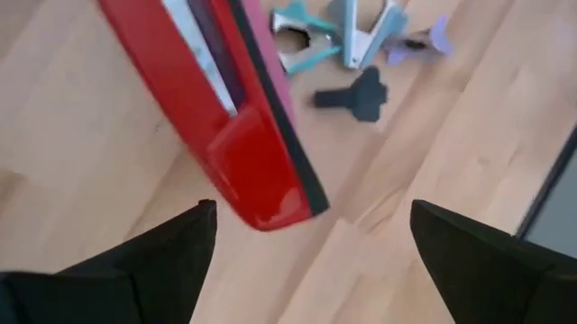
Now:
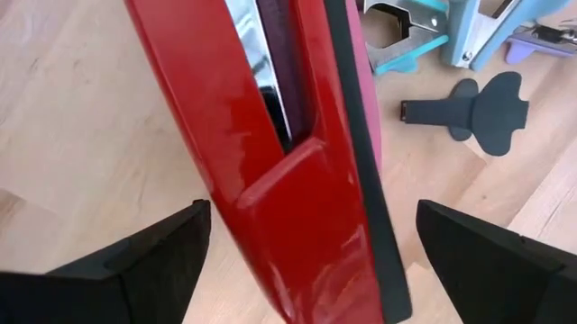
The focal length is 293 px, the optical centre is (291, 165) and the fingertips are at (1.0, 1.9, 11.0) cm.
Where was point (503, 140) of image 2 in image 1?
[374, 112]
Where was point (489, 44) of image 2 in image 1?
[369, 51]
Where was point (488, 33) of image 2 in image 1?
[367, 44]
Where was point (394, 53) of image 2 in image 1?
[301, 58]
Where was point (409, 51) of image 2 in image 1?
[311, 57]
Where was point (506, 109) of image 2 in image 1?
[373, 90]
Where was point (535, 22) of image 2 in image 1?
[399, 36]
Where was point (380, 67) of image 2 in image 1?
[291, 68]
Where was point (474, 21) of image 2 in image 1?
[355, 35]
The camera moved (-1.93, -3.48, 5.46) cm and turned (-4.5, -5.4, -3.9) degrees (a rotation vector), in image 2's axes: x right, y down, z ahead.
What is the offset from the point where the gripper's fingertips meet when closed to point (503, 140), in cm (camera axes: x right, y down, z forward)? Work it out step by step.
Same point in image 1: (374, 112)
Lens distortion: small
Without the rotation = (374, 112) rotated by (4.5, 5.4, 3.9) degrees = (411, 93)
Parallax in x = 411 - 503 = -92 px
Pixels from centre = 411 - 291 = 120 px
Depth = (focal length × move right - pixels from centre × move ahead) / parallax = (293 × (-1.93) - 120 × 5.46) / (-92) = (-565.49 - 655.2) / (-92) = -1220.69 / (-92) = 13.3 cm
Right of the camera ≈ 9.8 cm
Down from the camera ≈ -1.1 cm
From the fingertips = (right, down, depth) - fingertips = (9.8, -1.1, 13.3) - (1.0, 1.9, 11.0) = (8.8, -3.0, 2.3) cm
If I closed now, would that point be between the fingertips? no
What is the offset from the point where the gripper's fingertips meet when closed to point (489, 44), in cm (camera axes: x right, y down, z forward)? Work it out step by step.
Same point in image 1: (369, 51)
Lens distortion: small
Without the rotation = (369, 51) rotated by (4.5, 5.4, 3.9) degrees = (412, 26)
Parallax in x = 412 - 489 = -77 px
Pixels from centre = 412 - 291 = 121 px
Depth = (focal length × move right - pixels from centre × move ahead) / parallax = (293 × (-1.93) - 121 × 5.46) / (-77) = (-565.49 - 660.66) / (-77) = -1226.15 / (-77) = 15.9 cm
Right of the camera ≈ 10.9 cm
Down from the camera ≈ -6.7 cm
From the fingertips = (right, down, depth) - fingertips = (10.9, -6.7, 15.9) - (1.0, 1.9, 11.0) = (9.9, -8.6, 4.9) cm
If I closed now, would that point be between the fingertips? no
